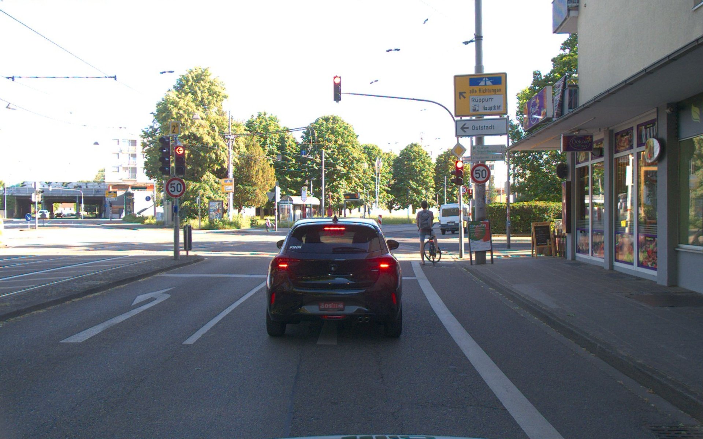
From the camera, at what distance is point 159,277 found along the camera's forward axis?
13.7m

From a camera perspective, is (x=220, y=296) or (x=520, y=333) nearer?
(x=520, y=333)

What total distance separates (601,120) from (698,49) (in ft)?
18.5

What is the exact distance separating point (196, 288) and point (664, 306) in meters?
8.35

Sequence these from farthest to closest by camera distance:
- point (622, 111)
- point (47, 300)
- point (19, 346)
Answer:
point (622, 111) → point (47, 300) → point (19, 346)

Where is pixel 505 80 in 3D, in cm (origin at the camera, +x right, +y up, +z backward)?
(437, 380, -1741)

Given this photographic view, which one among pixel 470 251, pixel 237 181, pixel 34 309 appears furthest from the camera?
pixel 237 181

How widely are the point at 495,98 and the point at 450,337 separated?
1148cm

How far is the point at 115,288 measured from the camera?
11.7m

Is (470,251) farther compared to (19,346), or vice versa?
(470,251)

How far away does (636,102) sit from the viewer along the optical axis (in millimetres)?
10582

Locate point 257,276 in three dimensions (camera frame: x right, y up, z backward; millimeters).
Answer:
(-2371, -1376, -14039)

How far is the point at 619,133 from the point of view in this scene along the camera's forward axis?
44.3ft

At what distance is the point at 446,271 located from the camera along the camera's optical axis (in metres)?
15.8

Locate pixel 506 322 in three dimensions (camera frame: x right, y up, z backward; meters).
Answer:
(2.11, -1.44, -8.37)

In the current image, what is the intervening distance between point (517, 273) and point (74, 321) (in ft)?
30.7

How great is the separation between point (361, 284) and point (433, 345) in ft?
3.66

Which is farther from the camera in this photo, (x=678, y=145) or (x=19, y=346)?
(x=678, y=145)

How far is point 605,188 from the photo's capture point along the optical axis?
552 inches

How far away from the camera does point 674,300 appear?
8985 millimetres

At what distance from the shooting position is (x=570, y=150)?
1391 centimetres

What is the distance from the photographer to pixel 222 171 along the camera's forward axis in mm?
64999

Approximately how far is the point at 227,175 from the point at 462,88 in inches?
1972
